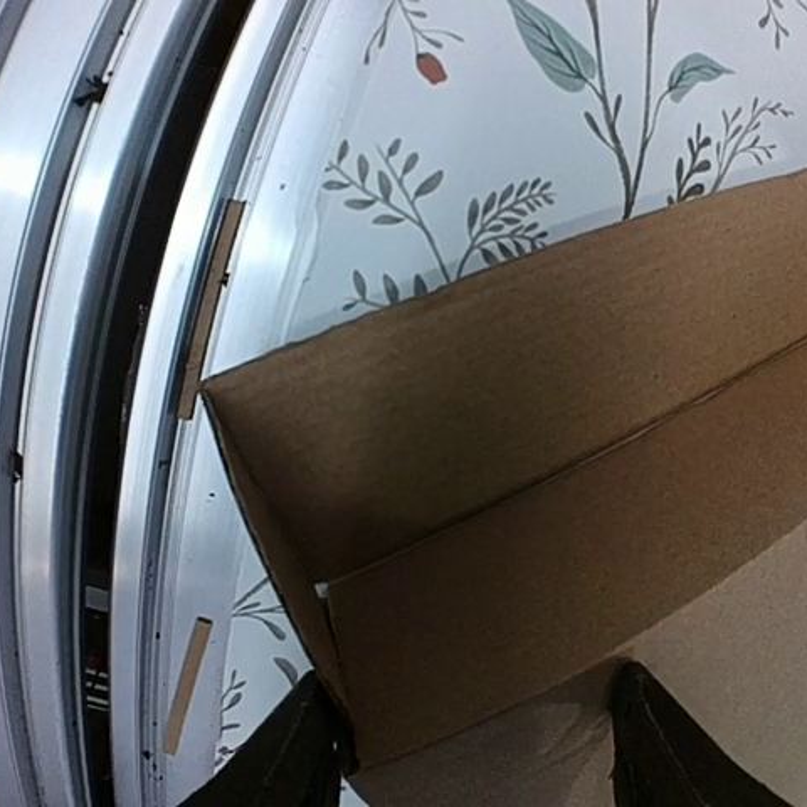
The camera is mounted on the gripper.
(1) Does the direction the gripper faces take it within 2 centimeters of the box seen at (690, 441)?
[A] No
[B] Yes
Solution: [A]
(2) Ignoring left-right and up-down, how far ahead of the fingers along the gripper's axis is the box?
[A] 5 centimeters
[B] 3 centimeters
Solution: [A]
